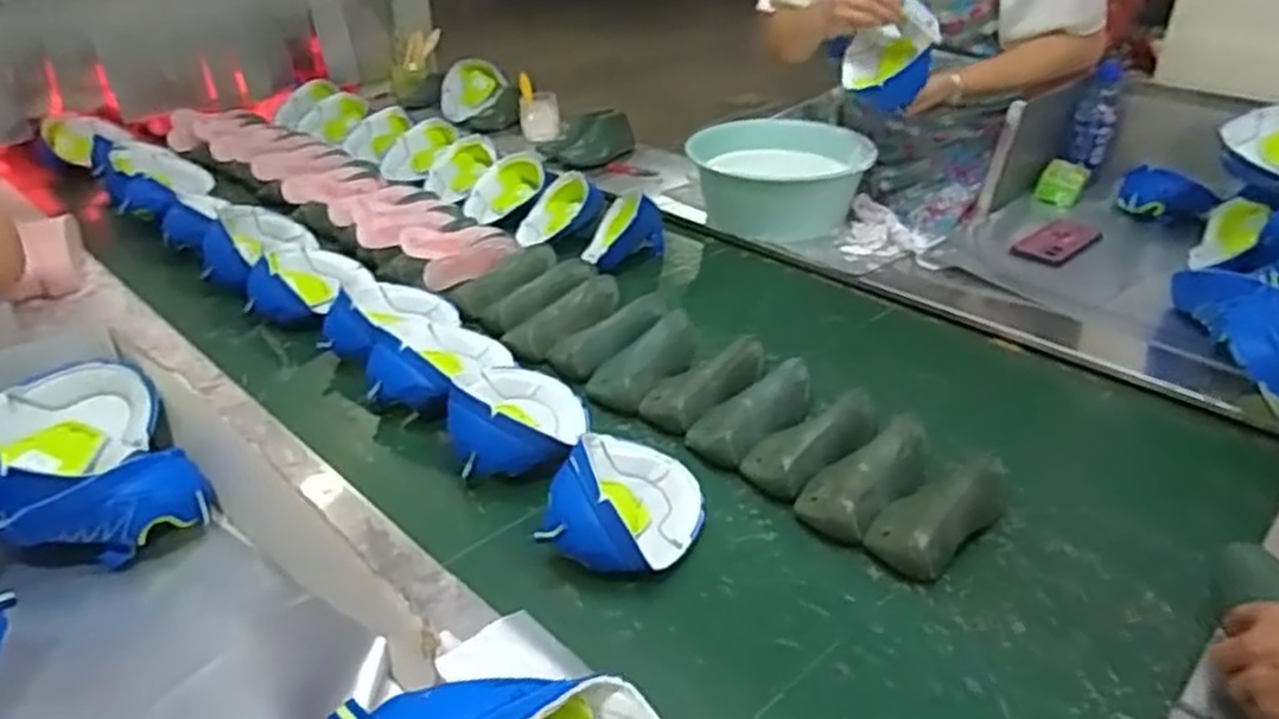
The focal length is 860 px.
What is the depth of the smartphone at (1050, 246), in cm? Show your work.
Edge pixels: (1010, 251), (1101, 234)
Physical size across the line of sight ~ 14.8 cm
Size in the image = sqrt((1101 - 1010)**2 + (251 - 234)**2) = 93 px
Depth = focal length * physical size / size in the image = 860 * 14.8 / 93 = 136.9 cm
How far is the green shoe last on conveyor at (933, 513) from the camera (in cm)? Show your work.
Edge pixels: (886, 566), (992, 461)
Physical size across the line of sight ~ 14.7 cm
Size in the image = sqrt((992 - 886)**2 + (566 - 461)**2) = 149 px
Depth = focal length * physical size / size in the image = 860 * 14.7 / 149 = 84.8 cm
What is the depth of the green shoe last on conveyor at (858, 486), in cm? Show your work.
Edge pixels: (812, 528), (922, 423)
Physical size across the line of sight ~ 15.6 cm
Size in the image = sqrt((922 - 812)**2 + (528 - 423)**2) = 152 px
Depth = focal length * physical size / size in the image = 860 * 15.6 / 152 = 88.3 cm
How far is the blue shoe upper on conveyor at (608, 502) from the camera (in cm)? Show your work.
Edge pixels: (554, 475), (693, 545)
Physical size across the line of sight ~ 15.1 cm
Size in the image = sqrt((693 - 554)**2 + (545 - 475)**2) = 156 px
Depth = focal length * physical size / size in the image = 860 * 15.1 / 156 = 83.2 cm
